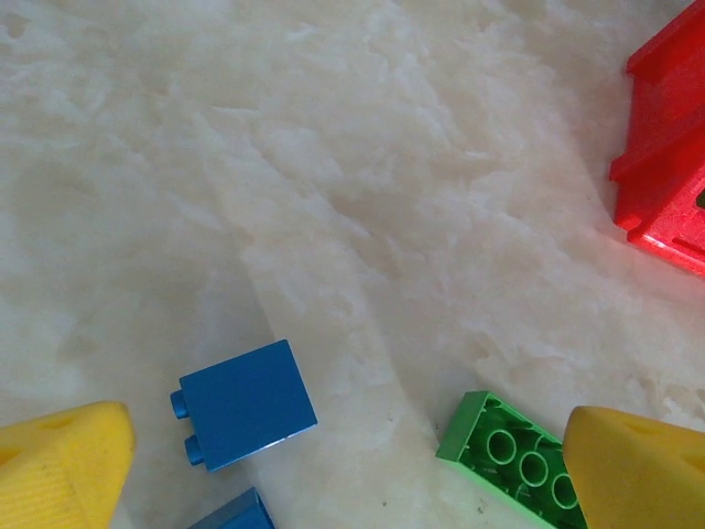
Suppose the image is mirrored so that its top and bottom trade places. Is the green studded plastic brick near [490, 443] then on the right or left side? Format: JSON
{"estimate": "right"}
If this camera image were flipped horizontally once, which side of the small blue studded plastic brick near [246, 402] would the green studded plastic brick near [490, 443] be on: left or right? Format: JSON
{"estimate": "left"}
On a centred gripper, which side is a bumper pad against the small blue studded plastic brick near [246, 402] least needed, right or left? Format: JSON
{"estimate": "right"}
